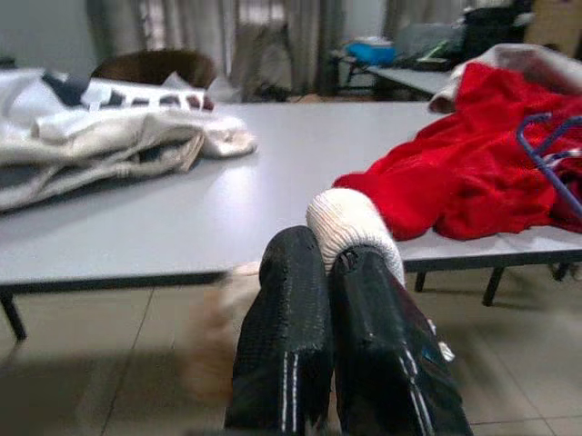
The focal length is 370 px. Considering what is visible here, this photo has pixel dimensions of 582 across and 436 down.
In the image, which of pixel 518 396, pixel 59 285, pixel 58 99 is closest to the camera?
pixel 59 285

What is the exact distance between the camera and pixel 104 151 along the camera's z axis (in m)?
0.436

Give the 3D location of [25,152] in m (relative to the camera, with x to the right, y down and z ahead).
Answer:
(-0.279, -0.070, 0.379)

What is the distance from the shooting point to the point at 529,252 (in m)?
0.340

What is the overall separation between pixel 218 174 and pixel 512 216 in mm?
346

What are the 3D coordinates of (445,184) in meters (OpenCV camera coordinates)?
(0.140, -0.033, 0.346)

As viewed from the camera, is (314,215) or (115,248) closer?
(314,215)

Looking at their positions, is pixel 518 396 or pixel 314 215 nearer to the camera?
pixel 314 215

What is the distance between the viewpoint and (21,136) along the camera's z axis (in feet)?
1.258

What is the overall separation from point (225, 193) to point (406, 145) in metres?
0.238

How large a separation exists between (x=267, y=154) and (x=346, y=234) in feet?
1.647

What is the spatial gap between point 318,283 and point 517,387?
122.8cm

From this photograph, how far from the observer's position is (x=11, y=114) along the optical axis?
39.3 cm

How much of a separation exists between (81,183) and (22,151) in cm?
6.3

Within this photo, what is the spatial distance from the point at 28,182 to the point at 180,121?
19.8 cm

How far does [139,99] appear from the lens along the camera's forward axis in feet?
1.755

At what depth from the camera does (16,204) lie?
0.383 meters

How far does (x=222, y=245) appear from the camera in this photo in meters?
0.347

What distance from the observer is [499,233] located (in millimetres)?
361

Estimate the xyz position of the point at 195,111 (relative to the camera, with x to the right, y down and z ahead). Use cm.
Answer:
(-15.2, -16.4, 55.7)

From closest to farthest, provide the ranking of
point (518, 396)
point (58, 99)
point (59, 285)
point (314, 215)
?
1. point (314, 215)
2. point (59, 285)
3. point (58, 99)
4. point (518, 396)

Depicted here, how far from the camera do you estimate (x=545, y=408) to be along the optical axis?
0.979 metres

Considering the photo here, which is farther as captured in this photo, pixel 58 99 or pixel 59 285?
pixel 58 99
